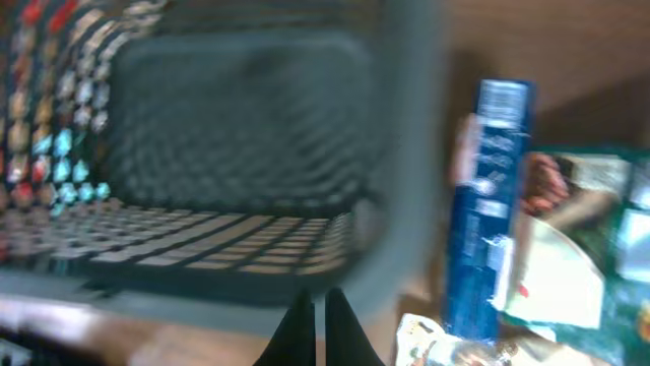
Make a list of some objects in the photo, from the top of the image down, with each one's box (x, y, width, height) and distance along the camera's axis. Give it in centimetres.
- blue tube package: [444, 79, 90, 265], 33.1 cm
- green food package: [502, 149, 148, 217], 30.7 cm

